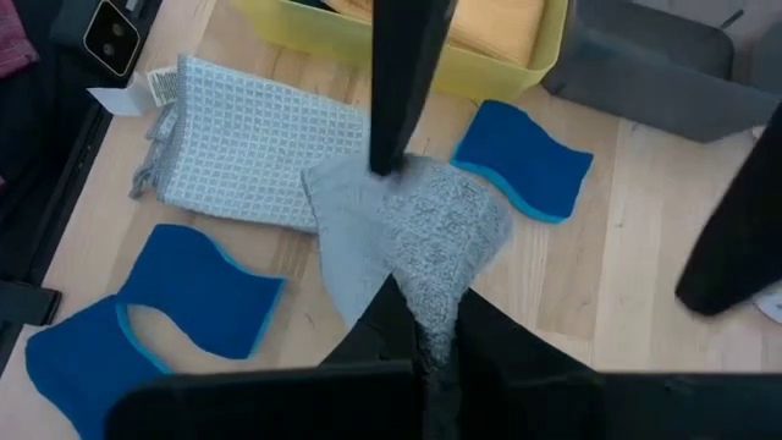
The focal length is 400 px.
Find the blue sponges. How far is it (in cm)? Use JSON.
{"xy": [523, 155], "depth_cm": 31.9}
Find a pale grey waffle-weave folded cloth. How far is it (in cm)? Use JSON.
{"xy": [264, 159], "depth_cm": 30.2}
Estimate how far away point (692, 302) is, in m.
0.079
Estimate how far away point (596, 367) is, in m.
0.306
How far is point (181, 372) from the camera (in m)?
0.281
